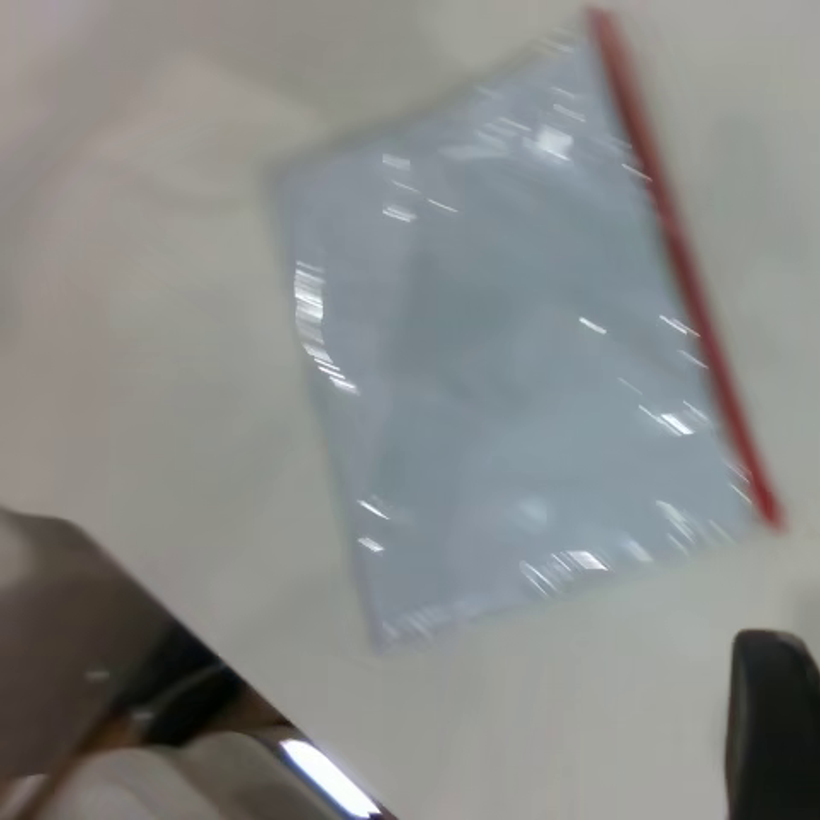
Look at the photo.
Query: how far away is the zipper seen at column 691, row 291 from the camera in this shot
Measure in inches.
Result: 22.7 in
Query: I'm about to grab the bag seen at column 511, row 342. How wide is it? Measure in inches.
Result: 9.2 in
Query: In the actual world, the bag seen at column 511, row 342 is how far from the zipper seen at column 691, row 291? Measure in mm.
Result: 106 mm
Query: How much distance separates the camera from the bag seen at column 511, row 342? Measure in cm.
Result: 59.8 cm
